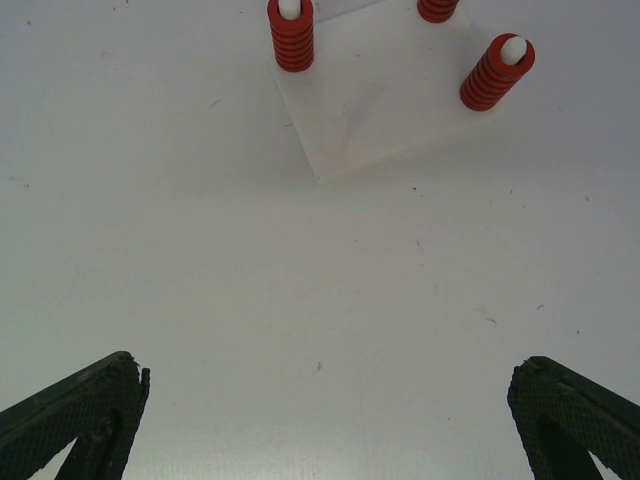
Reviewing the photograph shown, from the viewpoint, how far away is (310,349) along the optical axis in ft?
0.929

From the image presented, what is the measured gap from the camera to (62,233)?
29.1 cm

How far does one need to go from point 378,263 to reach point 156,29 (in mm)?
263

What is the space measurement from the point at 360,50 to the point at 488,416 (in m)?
0.291

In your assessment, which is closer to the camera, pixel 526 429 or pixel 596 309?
pixel 526 429

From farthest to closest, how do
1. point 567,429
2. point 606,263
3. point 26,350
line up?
point 606,263
point 26,350
point 567,429

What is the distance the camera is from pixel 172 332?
0.282m

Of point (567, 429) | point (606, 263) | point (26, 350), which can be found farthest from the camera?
point (606, 263)

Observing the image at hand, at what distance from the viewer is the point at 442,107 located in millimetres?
302

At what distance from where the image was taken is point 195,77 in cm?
31.3

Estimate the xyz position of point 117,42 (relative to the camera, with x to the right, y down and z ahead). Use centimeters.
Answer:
(-16.7, -16.3, 31.6)

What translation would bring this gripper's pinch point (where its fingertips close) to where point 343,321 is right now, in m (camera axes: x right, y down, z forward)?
(0.015, 0.025, 0.191)

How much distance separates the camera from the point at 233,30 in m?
0.321

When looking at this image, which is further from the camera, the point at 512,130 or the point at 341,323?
the point at 512,130

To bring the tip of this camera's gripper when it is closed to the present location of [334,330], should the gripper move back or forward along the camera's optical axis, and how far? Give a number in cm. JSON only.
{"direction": "forward", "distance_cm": 19.0}

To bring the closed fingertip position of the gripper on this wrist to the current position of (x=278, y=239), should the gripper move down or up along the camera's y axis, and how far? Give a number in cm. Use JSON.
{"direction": "up", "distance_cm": 3.5}

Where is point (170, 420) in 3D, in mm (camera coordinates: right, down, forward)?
(-106, 126, 273)

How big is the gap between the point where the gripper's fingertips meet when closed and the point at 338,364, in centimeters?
19.5

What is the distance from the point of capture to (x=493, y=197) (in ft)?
0.998

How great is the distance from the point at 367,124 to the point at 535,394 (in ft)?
0.809

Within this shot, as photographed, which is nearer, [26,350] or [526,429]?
[526,429]

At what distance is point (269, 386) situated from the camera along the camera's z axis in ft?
0.913

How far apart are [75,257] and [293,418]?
199mm

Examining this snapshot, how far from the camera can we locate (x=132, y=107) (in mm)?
308

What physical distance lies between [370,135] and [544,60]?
168mm

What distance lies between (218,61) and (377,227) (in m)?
0.186

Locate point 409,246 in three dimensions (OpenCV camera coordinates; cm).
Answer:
(6.6, 0.4, 29.6)
